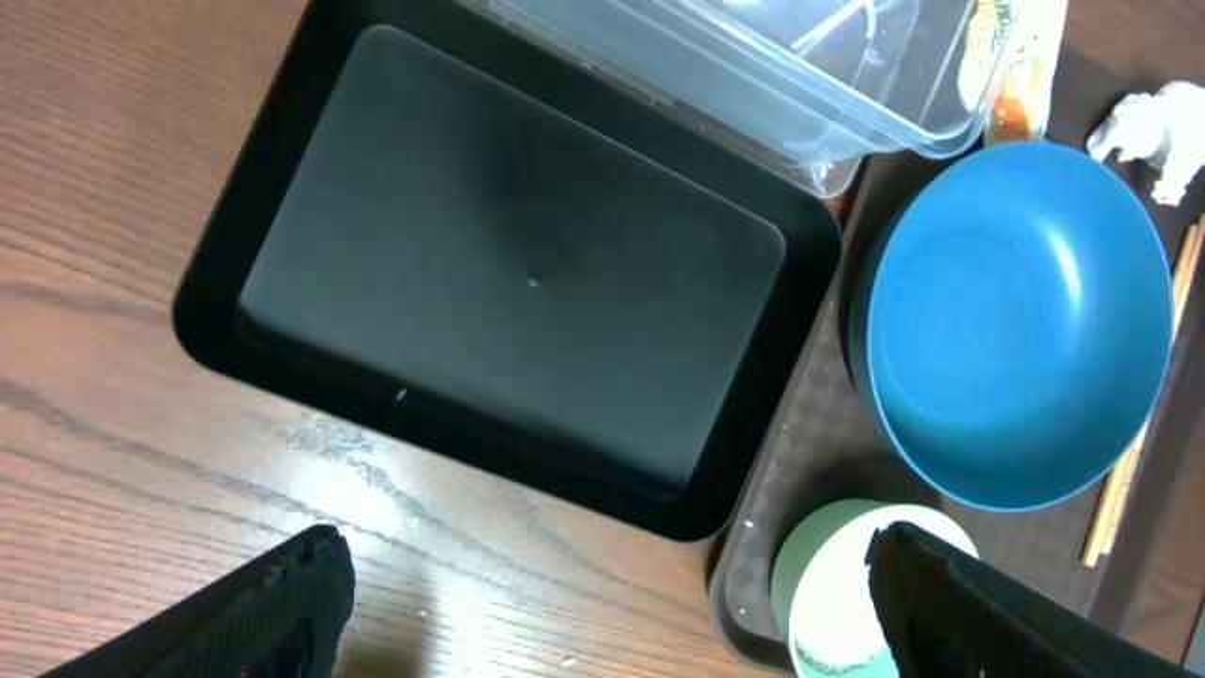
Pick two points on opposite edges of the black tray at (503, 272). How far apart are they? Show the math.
True span ≈ 28.9 cm
Edge pixels: (245, 148), (785, 379)
Span in pixels = √((785 − 245)² + (379 − 148)²) = 587 px
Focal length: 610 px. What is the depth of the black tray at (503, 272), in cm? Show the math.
Distance from the camera = focal length × true span / span in pixels = 610 × 28.9 / 587 = 30.0 cm
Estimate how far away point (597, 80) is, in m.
0.308
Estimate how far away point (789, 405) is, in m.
0.354
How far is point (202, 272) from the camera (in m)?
0.278
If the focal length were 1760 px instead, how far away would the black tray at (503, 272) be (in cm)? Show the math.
Distance from the camera = focal length × true span / span in pixels = 1760 × 28.9 / 587 = 86.7 cm
